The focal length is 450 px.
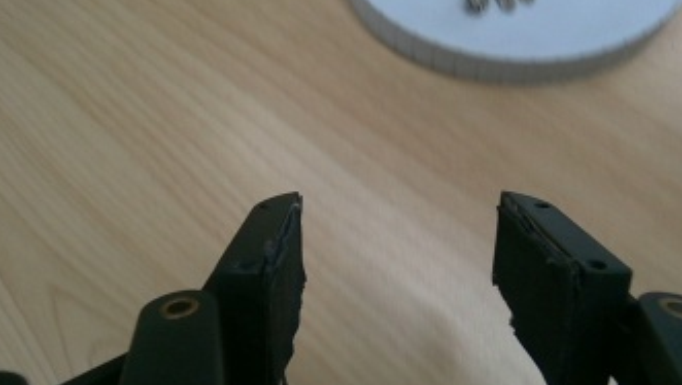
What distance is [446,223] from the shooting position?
169mm

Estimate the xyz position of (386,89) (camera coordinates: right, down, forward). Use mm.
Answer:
(20, -46, 199)

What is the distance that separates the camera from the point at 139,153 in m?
0.198

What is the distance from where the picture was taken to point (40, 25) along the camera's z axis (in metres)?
0.239

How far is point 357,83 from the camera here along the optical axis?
202mm

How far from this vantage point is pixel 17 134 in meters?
0.209

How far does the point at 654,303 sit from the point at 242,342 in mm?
64

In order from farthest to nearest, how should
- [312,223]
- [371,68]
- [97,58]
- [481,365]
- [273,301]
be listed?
[97,58] > [371,68] > [312,223] > [481,365] > [273,301]

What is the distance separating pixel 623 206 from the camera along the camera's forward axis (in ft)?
0.539

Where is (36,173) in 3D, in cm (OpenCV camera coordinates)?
(-13.2, -0.8, 19.9)

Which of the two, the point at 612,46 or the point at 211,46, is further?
the point at 211,46

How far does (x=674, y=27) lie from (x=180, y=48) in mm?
231

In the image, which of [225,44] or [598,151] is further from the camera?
[225,44]

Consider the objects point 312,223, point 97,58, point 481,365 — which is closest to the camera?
point 481,365

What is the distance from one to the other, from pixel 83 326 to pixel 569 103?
0.211 metres

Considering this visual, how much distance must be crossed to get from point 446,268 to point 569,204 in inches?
2.15

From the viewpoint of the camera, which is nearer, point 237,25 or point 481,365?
point 481,365

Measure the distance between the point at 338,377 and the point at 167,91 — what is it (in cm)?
14.8

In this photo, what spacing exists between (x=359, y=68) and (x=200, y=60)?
0.076 metres

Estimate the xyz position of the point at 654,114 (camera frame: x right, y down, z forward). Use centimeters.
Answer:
(13.0, -3.3, 17.9)

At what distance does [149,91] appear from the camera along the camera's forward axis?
0.696ft

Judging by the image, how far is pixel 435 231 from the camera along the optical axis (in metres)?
0.168

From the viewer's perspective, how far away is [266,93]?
0.670ft
